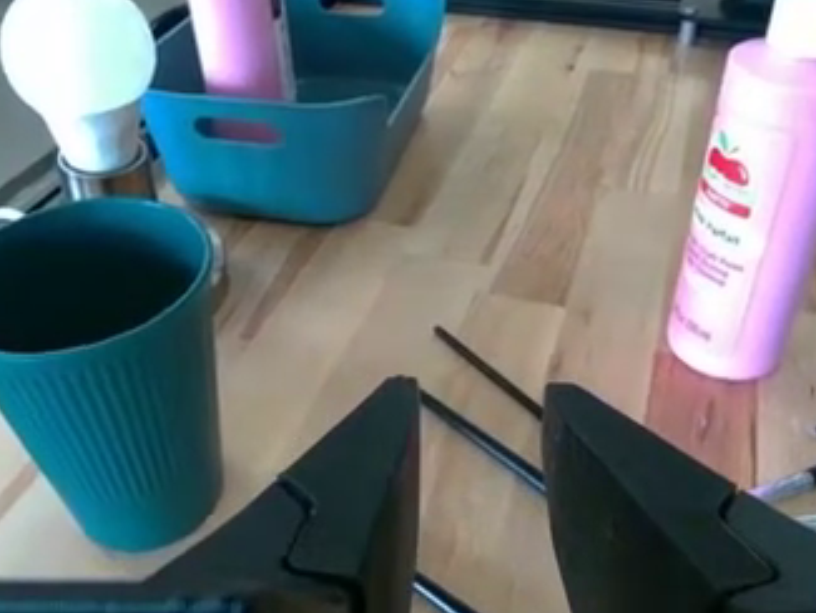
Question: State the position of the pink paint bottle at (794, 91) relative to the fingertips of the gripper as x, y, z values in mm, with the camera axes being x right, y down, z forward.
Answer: (117, -85, 159)

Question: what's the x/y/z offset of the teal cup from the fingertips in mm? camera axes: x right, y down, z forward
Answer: (-129, -16, 176)

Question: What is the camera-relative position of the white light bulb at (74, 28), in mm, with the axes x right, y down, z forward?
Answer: (-128, -99, 306)

